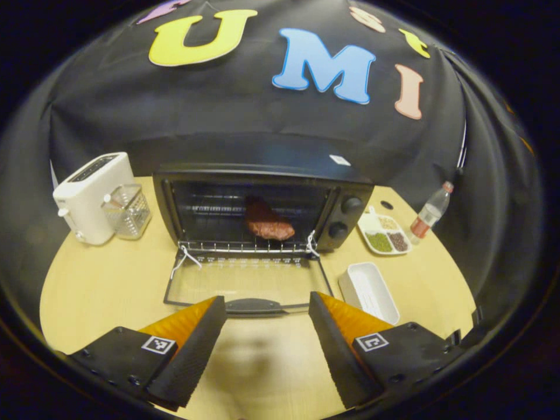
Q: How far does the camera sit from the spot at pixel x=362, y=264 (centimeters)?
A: 33
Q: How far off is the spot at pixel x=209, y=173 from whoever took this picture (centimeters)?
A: 23
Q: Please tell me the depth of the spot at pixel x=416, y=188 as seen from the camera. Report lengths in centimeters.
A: 68
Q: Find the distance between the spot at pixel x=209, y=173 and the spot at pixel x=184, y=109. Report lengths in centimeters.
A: 38
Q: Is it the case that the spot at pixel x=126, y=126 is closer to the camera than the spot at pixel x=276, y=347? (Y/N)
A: N.
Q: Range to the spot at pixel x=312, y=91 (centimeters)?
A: 45
